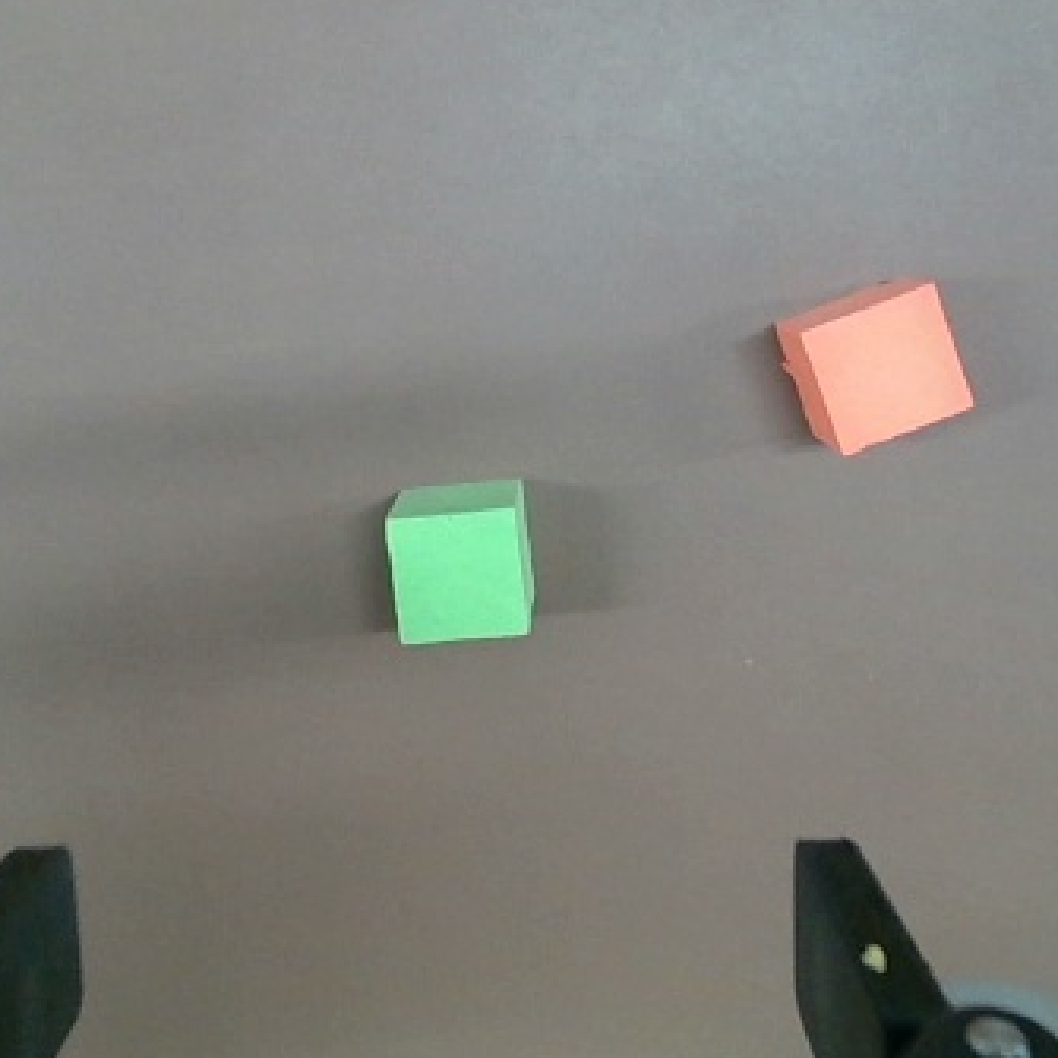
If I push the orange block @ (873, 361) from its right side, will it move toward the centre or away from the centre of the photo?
toward the centre
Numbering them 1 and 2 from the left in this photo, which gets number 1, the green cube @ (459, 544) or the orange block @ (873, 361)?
the green cube
